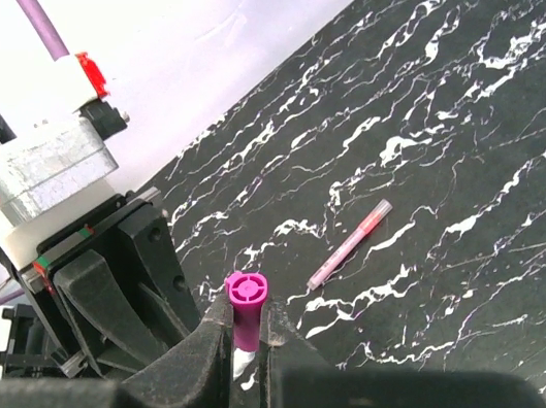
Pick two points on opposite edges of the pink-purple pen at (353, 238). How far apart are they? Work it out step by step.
Actual size ≈ 12.1 cm
Endpoints: (308, 288), (388, 202)
Size in the image = √((388 − 308)² + (288 − 202)²) = 117 px
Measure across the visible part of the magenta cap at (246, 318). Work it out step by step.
Actual size ≈ 2.5 cm
Endpoints: (246, 273), (246, 351)
Size in the image = 351 − 273 = 78 px
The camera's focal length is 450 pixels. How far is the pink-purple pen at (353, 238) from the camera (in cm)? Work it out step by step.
Depth = focal length × actual size ÷ size in the image = 450 × 12.1 ÷ 117 = 46.5 cm
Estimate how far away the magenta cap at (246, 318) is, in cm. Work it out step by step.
Depth = focal length × actual size ÷ size in the image = 450 × 2.5 ÷ 78 = 14.4 cm
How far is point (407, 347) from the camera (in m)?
0.398
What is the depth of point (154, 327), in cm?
24.8
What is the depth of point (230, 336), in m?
0.111
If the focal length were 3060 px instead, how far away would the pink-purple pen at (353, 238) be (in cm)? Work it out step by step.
Depth = focal length × actual size ÷ size in the image = 3060 × 12.1 ÷ 117 = 316.5 cm
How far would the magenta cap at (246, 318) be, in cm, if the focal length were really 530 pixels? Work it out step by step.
Depth = focal length × actual size ÷ size in the image = 530 × 2.5 ÷ 78 = 17.0 cm
